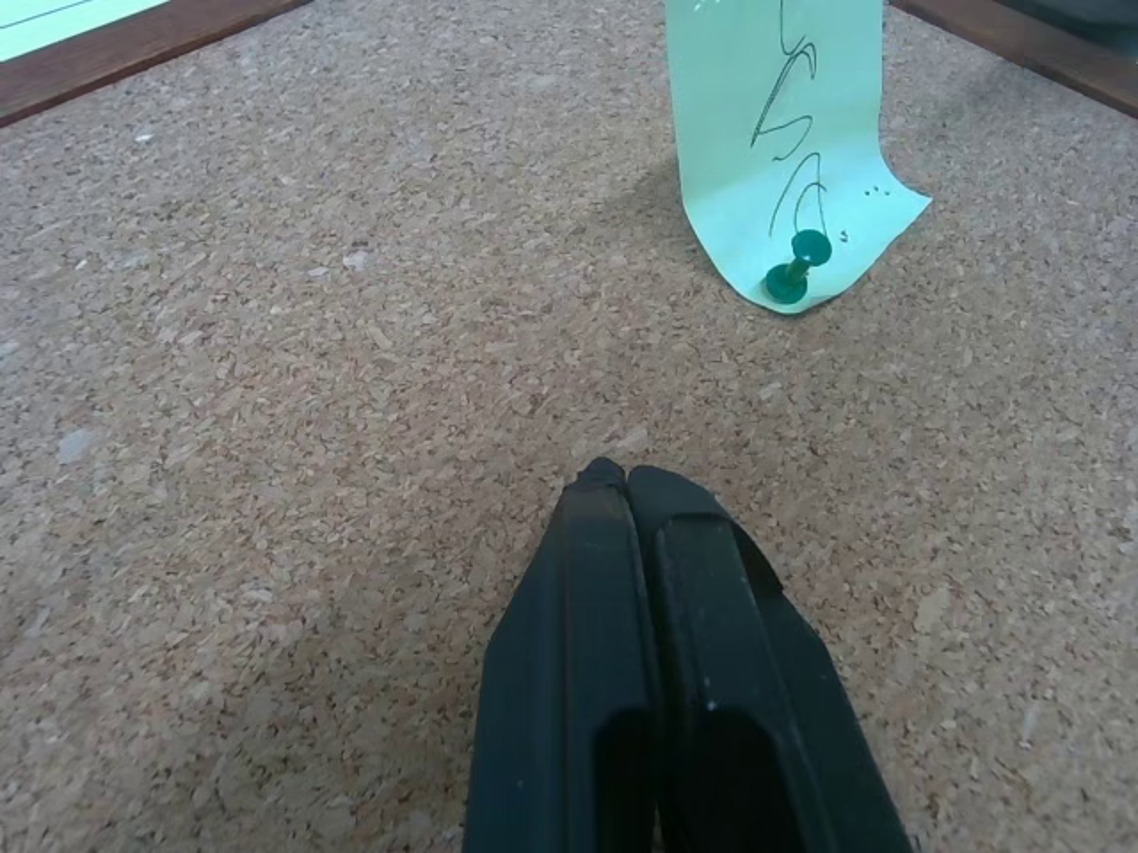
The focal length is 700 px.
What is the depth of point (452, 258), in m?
0.13
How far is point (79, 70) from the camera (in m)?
0.15
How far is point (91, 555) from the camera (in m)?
0.10
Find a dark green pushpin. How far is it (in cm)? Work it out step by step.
Location: (811, 247)
Endpoints: (774, 300), (822, 233)
Span in pixels = sqrt((822 - 774)**2 + (300 - 233)**2) = 82 px
Real span ~ 1.4 cm
Depth = focal length * real span / span in pixels = 700 * 1.4 / 82 = 12.0 cm
